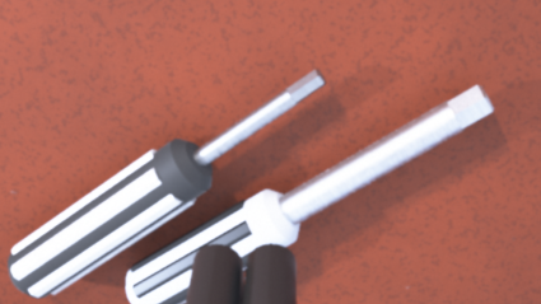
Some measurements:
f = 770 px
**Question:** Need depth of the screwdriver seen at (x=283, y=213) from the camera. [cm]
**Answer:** ~22.8 cm.

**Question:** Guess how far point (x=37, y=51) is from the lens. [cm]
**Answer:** ~22.3 cm.

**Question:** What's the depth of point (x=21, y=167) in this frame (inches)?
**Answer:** ~9.5 in.

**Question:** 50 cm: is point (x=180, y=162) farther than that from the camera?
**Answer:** No.

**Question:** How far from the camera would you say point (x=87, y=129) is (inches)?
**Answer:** ~9.2 in.

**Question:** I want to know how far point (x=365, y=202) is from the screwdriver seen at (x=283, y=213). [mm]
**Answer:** ~30 mm.

